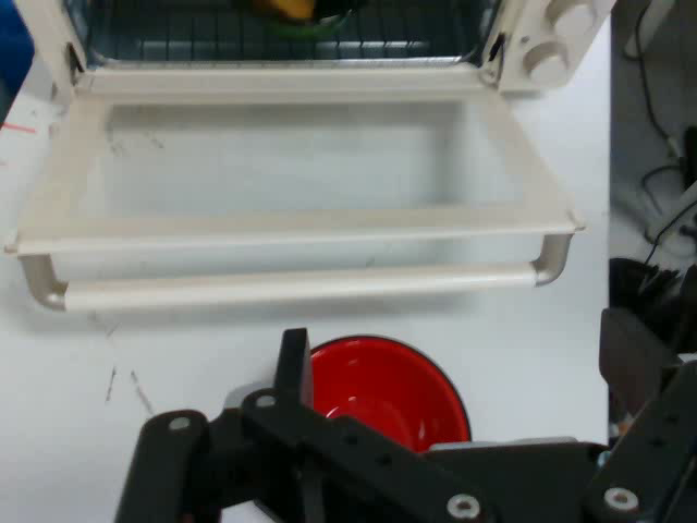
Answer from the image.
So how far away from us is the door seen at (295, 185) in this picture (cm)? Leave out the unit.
60.6
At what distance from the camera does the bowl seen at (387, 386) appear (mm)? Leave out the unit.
514
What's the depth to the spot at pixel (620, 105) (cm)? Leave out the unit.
166.4
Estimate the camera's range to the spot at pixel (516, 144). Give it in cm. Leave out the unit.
55.2
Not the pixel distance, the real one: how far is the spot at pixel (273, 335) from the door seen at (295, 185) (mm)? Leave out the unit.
144
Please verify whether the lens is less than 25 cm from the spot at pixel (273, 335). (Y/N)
N
